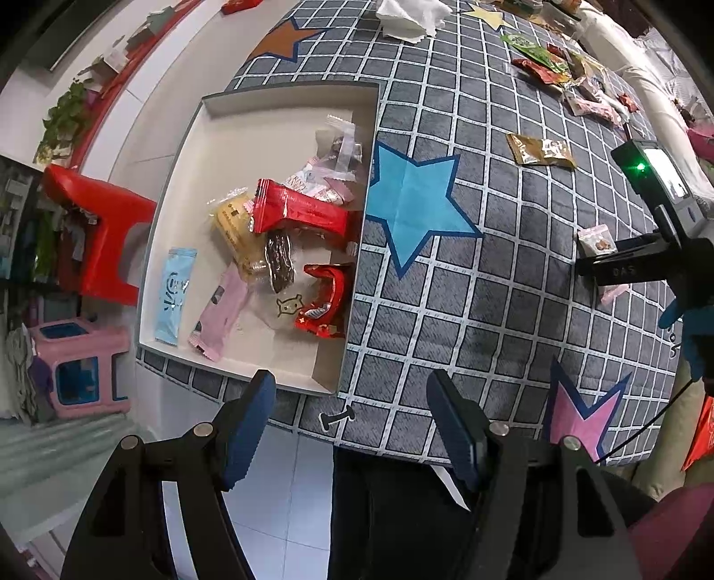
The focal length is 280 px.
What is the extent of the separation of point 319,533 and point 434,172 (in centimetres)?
111.5

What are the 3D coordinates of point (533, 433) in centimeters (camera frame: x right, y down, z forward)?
(18.1, 12.9, 20.7)

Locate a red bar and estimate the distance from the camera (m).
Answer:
(299, 212), 0.189 m

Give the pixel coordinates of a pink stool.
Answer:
(75, 365)

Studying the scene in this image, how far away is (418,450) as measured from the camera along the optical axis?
0.702 ft

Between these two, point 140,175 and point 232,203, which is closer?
point 232,203

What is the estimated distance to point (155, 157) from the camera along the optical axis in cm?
86.5

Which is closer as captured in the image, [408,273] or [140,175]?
[408,273]

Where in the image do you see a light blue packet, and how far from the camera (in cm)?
(174, 296), 22.7 cm

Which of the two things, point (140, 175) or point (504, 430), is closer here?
point (504, 430)

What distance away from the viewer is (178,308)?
23.0cm

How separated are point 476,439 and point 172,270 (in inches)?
10.87

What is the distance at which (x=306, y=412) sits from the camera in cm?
22.3

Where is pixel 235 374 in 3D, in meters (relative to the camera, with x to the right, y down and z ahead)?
(-0.092, 0.057, 0.202)

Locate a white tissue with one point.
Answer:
[408, 17]

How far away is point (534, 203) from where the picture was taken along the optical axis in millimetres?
218

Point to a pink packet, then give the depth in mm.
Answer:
(221,309), 222 mm

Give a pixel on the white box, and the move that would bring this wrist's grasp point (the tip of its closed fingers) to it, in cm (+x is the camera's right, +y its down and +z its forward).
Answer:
[187, 147], offset (-17.9, -20.6, 9.7)

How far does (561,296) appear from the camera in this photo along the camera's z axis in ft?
0.699

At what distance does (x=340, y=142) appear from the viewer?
208 millimetres

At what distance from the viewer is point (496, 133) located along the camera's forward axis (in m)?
0.223

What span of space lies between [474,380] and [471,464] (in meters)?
0.173

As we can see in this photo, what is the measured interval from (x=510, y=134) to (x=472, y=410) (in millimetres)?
291
